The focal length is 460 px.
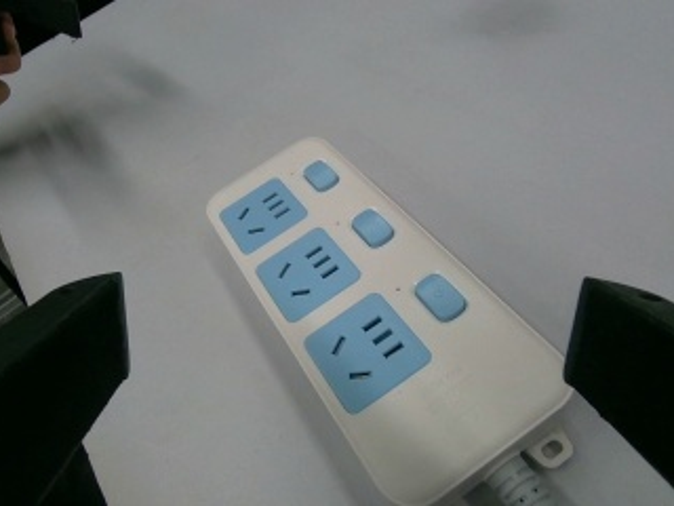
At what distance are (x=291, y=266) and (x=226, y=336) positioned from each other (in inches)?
2.05

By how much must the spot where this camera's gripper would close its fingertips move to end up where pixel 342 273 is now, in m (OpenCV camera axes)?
(0.003, -0.001, 0.067)

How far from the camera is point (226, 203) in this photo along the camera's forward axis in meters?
0.22

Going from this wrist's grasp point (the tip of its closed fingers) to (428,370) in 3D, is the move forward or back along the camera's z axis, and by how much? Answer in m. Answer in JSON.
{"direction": "forward", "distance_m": 0.038}

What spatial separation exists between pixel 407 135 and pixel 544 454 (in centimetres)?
16.9

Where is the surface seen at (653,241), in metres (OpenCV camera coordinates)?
(0.124, -0.005, 0.190)

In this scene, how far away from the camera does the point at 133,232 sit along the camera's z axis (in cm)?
26.7

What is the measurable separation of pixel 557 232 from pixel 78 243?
0.27 metres

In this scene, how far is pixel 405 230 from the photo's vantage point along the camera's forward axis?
0.18 m

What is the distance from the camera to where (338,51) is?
1.062 ft

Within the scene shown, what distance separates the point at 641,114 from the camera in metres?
0.23

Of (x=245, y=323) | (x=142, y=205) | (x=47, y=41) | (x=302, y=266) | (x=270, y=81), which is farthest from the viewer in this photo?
(x=47, y=41)

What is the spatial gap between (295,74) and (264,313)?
0.19m

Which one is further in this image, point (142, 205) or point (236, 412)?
point (142, 205)

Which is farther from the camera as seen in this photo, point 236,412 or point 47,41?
point 47,41

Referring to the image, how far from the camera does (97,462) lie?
0.19 meters

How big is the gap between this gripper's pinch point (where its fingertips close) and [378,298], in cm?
5.9

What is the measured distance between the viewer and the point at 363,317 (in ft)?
0.55

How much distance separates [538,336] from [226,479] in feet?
0.41

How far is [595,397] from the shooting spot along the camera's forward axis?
90 millimetres

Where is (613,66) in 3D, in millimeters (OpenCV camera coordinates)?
(143, -97, 249)

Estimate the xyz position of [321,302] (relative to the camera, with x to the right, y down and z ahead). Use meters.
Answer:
(-0.006, 0.019, 0.174)

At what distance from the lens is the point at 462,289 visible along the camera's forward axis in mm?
164

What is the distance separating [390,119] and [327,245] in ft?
0.38

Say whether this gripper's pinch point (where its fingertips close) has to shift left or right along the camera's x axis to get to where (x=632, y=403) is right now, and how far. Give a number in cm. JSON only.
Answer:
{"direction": "right", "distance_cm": 5.1}

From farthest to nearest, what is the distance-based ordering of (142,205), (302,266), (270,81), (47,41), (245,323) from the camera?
(47,41), (270,81), (142,205), (245,323), (302,266)
